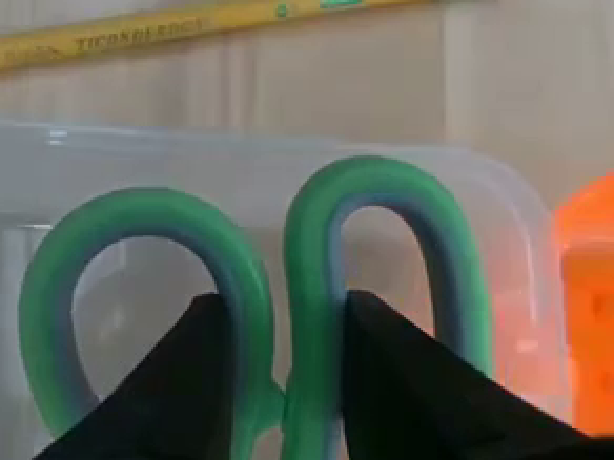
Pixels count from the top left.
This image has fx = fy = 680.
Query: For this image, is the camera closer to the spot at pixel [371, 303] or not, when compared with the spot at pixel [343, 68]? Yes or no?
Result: Yes
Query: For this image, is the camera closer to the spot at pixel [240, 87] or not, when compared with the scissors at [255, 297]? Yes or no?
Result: No
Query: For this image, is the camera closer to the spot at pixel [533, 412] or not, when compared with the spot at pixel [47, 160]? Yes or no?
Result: Yes
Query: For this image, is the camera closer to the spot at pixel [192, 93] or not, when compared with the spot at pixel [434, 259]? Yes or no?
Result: No
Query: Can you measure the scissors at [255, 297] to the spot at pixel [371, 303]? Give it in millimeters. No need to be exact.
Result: Roughly 17 millimeters
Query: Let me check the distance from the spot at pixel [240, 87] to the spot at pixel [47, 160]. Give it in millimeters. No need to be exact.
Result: Roughly 47 millimeters
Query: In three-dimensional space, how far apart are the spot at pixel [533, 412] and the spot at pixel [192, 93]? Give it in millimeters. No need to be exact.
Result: Roughly 108 millimeters
